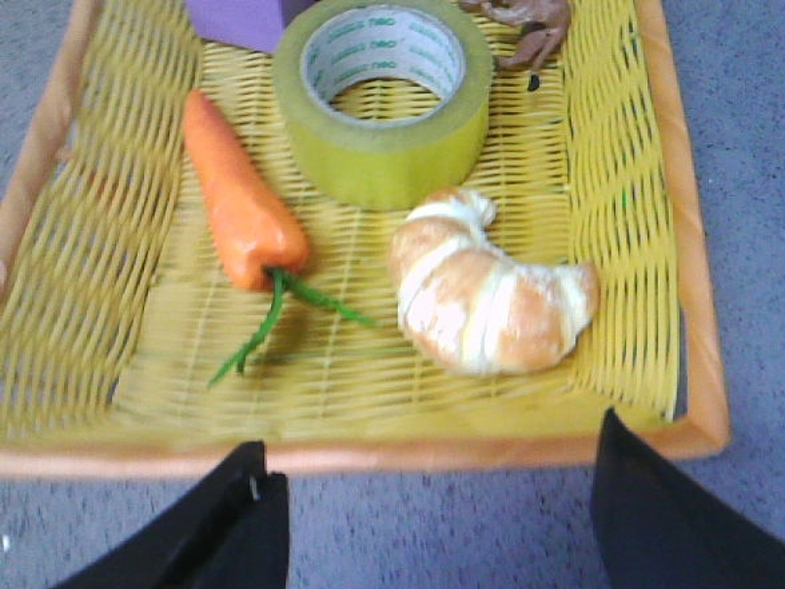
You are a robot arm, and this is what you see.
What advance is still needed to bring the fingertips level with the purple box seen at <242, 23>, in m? roughly 0.312 m
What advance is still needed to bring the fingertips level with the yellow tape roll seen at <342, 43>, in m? roughly 0.285 m
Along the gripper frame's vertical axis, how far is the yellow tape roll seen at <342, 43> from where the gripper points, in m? up by 0.078 m
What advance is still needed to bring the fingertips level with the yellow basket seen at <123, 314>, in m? roughly 0.191 m
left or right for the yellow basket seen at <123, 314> left
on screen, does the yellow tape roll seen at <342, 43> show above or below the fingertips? above
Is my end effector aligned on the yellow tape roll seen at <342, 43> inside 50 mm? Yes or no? no
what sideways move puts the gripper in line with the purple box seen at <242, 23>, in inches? left by 4.3 in
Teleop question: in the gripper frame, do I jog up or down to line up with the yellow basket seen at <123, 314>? down
